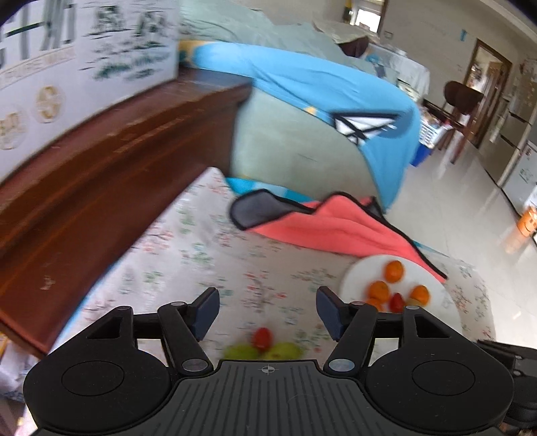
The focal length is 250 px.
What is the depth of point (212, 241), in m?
0.342
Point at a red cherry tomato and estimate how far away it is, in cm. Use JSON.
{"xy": [261, 339], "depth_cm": 23.7}
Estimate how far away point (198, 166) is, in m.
0.364
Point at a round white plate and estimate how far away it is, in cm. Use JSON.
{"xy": [368, 270], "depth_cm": 33.3}
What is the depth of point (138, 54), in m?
0.204
